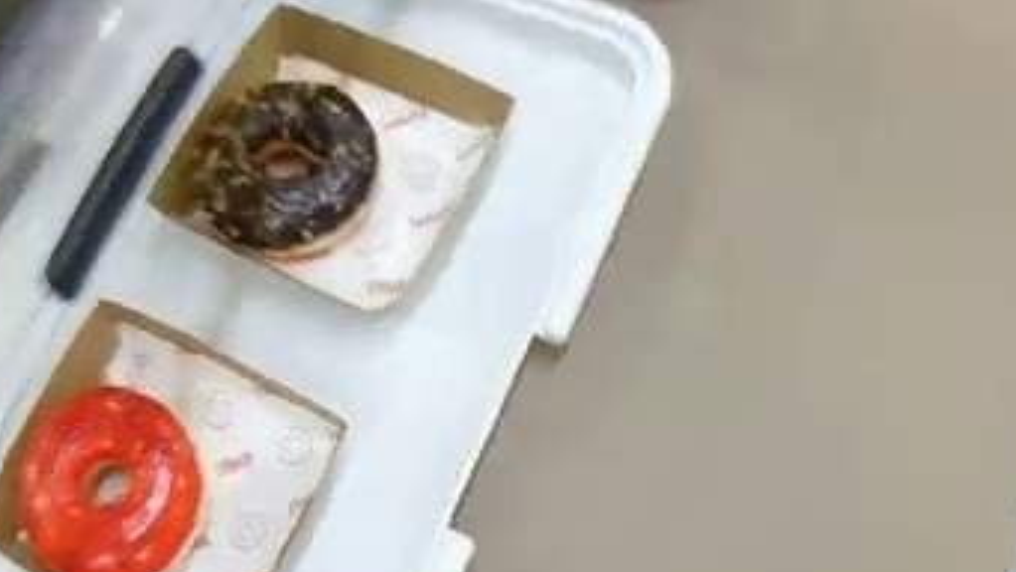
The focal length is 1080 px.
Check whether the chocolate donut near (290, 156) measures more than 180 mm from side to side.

No.

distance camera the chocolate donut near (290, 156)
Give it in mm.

Roughly 519 mm.

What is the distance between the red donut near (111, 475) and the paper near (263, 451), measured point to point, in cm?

Roughly 7.3 cm.

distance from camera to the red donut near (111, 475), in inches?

Roughly 19.1 in.

